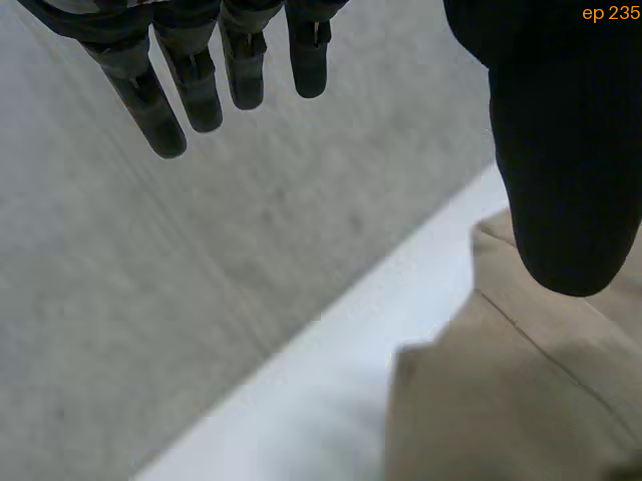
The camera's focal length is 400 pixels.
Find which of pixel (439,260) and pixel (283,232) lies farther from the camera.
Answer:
pixel (283,232)
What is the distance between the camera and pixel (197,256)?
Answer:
48.2 cm
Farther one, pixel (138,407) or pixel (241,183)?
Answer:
pixel (241,183)
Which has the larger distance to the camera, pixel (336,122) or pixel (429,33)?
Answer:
pixel (429,33)
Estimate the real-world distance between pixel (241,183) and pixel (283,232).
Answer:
8.6 cm
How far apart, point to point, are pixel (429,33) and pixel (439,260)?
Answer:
53.6 cm
